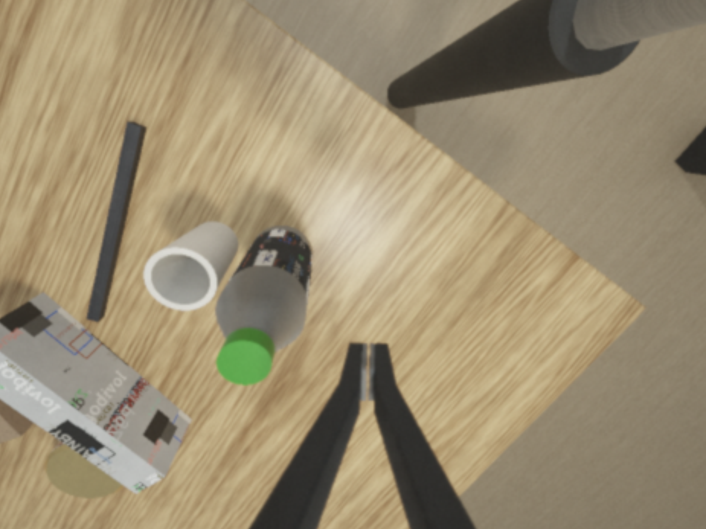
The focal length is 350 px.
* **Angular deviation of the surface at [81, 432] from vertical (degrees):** 90
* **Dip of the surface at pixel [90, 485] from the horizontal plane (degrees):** 0
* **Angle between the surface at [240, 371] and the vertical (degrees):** 90
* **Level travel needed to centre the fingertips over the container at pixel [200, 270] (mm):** 130
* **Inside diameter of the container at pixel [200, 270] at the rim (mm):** 43
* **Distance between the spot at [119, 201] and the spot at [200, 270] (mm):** 91
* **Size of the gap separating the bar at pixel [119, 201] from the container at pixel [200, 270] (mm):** 57
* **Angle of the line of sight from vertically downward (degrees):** 22
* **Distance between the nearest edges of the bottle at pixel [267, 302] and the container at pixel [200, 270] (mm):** 9
